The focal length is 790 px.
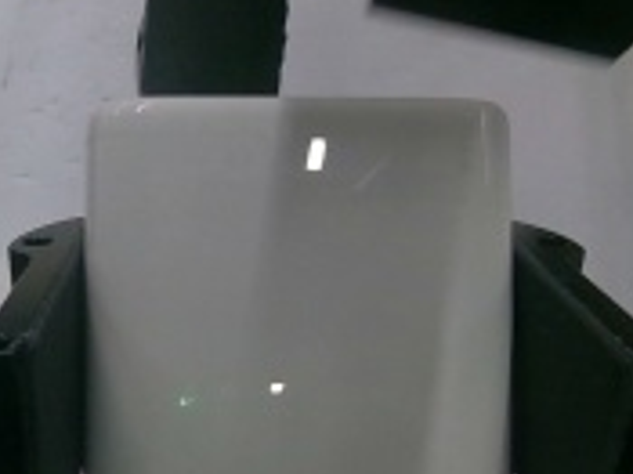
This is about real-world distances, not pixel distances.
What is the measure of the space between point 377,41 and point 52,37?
0.129m

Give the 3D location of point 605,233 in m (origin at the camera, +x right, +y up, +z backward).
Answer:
(0.092, 0.001, -0.268)

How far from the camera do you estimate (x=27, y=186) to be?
0.279m

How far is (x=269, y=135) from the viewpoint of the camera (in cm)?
8.0

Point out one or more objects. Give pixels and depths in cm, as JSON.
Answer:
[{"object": "white USB charger block", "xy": [294, 327], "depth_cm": 7.9}]

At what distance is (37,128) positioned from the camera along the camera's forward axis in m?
0.290

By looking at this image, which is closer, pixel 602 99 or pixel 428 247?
pixel 428 247

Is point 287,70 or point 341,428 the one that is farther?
point 287,70

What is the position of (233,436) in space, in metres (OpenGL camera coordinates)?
(-0.009, -0.021, -0.080)

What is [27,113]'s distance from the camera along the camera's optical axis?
0.293 meters

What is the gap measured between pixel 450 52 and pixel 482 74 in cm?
1.5

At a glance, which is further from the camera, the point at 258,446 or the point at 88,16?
the point at 88,16

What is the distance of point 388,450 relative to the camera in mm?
82

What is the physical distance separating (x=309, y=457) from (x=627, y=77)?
0.251 metres

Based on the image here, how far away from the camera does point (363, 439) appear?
0.081 metres

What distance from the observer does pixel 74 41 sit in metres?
0.307

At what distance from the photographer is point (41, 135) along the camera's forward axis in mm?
288
